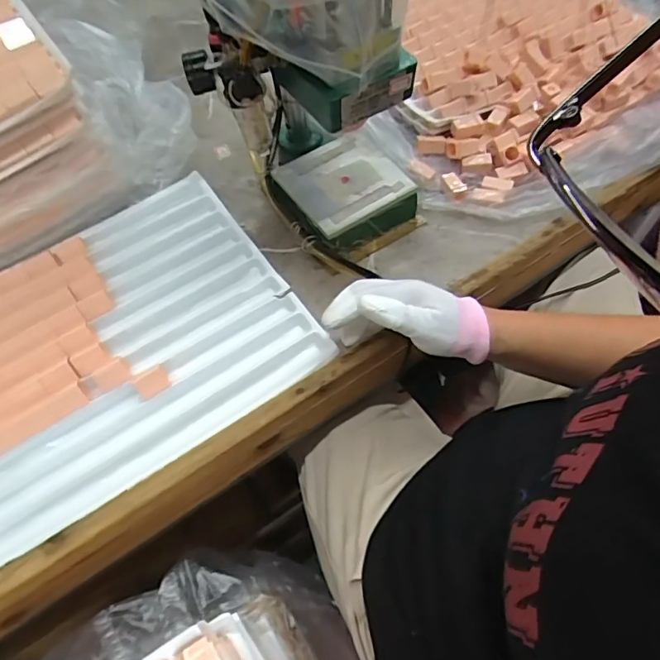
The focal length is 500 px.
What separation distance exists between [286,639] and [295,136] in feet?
1.895

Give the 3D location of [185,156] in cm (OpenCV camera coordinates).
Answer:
(-18.3, -22.0, 63.9)

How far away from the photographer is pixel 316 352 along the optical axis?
0.504 metres

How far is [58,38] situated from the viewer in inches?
24.04

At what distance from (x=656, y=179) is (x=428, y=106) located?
0.964 feet

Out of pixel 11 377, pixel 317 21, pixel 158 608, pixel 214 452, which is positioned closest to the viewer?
pixel 317 21

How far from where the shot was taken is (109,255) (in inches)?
22.51

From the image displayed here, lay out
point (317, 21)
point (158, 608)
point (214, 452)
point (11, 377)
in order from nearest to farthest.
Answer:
point (317, 21) → point (214, 452) → point (11, 377) → point (158, 608)

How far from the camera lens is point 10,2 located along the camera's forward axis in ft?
1.860

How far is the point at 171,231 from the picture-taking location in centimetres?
59.1

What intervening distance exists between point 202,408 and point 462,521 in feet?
0.831

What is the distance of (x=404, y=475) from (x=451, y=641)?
0.182 metres

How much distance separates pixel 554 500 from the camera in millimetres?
256

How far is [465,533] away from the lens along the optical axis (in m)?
0.349

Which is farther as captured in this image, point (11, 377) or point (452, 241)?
point (452, 241)

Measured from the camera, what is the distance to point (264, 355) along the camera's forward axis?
50.3 cm

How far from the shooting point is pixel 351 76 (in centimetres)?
41.7

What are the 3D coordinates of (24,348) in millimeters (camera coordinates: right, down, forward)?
(-307, 19, 507)

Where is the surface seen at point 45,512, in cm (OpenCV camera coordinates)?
(-24.6, 15.8, 43.8)

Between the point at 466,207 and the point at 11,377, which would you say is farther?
the point at 466,207

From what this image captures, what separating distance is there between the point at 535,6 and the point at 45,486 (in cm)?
86.5

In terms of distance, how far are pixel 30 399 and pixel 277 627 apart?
0.357 meters
